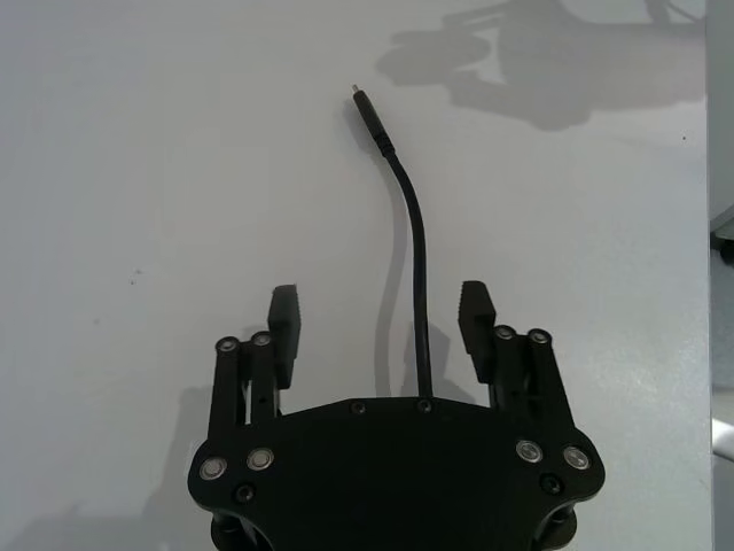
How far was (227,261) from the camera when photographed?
21.5 centimetres

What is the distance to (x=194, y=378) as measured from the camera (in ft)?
0.63

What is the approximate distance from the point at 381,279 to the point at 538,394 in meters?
0.09

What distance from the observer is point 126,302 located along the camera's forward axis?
0.678 feet

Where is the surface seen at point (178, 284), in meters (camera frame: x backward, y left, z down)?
(-0.210, 0.087, 0.003)

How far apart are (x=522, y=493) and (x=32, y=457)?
19.3 centimetres

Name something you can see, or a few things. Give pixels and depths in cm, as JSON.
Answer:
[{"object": "white table", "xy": [150, 172], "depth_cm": 23.5}]

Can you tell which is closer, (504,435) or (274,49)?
(504,435)

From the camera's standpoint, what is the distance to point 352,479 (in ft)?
0.35

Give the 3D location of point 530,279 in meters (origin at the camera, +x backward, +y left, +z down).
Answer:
(-0.210, -0.077, 0.001)

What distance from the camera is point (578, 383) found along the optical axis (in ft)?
0.62

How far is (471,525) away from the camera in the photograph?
9.5 centimetres

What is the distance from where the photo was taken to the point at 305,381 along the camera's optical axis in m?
0.19

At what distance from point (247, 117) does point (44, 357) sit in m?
0.15

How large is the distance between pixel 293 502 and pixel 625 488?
0.463 feet

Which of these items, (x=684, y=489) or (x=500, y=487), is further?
(x=684, y=489)

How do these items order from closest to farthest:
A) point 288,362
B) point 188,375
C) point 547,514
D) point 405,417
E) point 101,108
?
point 547,514 → point 405,417 → point 288,362 → point 188,375 → point 101,108

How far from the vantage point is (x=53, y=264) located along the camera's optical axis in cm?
21.3
